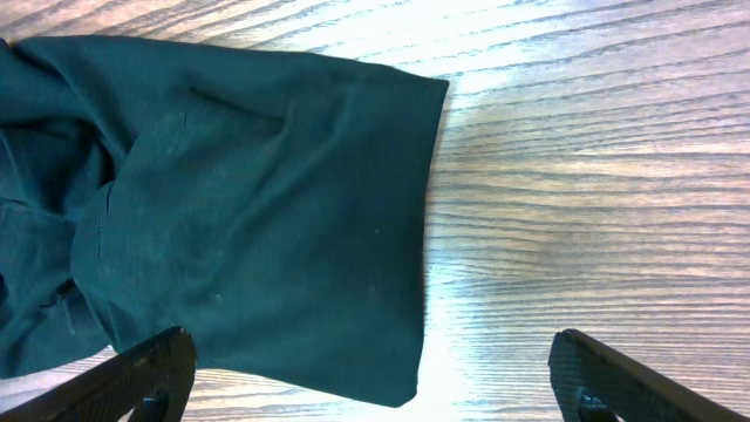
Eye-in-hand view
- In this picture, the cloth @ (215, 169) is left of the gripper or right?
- Going by the photo, left.
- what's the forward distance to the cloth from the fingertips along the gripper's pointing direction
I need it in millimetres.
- The cloth: 135 millimetres.
